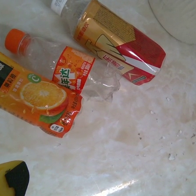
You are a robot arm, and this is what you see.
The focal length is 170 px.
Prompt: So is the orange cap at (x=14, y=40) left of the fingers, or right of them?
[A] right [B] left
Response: B

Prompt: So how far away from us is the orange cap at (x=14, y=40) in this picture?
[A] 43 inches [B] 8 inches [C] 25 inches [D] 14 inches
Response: B

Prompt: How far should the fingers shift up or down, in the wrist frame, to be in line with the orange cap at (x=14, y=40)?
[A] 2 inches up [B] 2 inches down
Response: A

